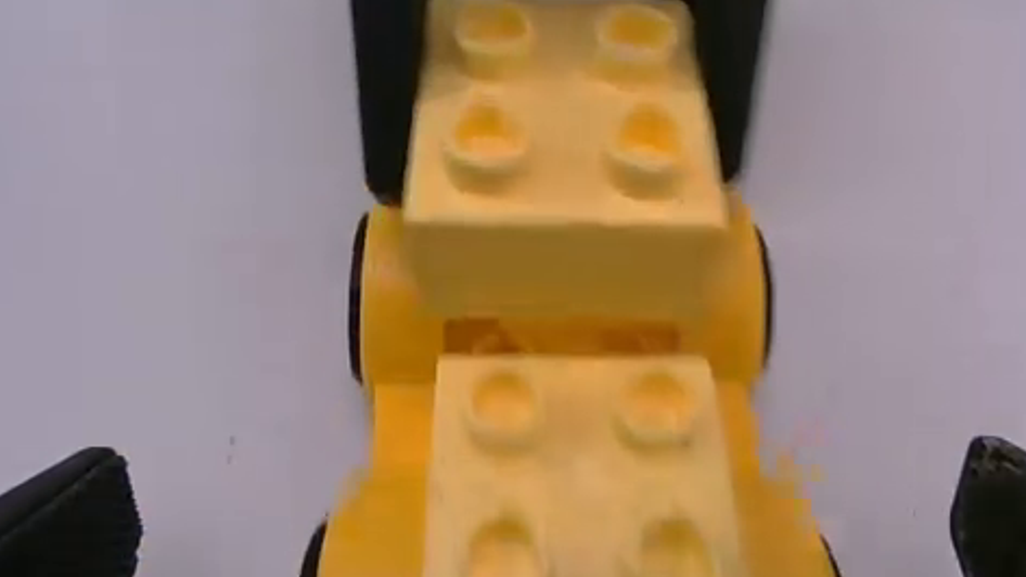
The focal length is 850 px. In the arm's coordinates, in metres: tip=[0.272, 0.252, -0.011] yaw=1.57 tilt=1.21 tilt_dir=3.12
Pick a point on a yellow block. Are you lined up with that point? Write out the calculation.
Yellow block: pixel (569, 259)
Going straight down, the gripper lands at: (542, 491)
Offset right in the picture ≈ 0.001 m
Offset up in the picture ≈ 0.014 m
Picture right, in the arm's axes = (cos(yaw), sin(yaw)) = (cos(1.57), sin(1.57)) = (0.001, 1.000)
Picture up, in the arm's axes = (-sin(yaw), cos(yaw)) = (-1.000, 0.001)
Move = offset right * picture right + offset up * picture up = 0.001 * (0.001, 1.000) + 0.014 * (-1.000, 0.001) = (-0.014, 0.001) m
Goal = tip + move = (0.272, 0.252) + (-0.014, 0.001) = (0.258, 0.253) m
Length of the move = sqrt((-0.014)^2 + 0.001^2) = 0.014 m
Lined up (within 0.02 m)? 0.014 < 0.02, so yes
